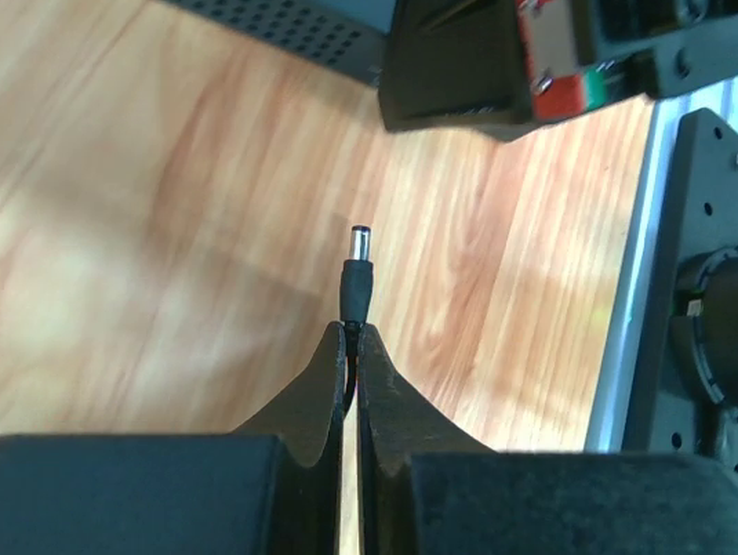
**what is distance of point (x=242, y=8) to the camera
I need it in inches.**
5.7 inches.

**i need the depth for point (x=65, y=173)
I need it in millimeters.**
About 126 millimeters.

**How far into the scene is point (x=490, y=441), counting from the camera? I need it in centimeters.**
The depth is 17.5 centimeters.

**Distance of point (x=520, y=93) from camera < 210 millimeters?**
yes

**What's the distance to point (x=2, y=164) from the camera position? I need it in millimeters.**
About 120 millimeters.

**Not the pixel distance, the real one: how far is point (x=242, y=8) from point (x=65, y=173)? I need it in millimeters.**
approx 64 millimeters

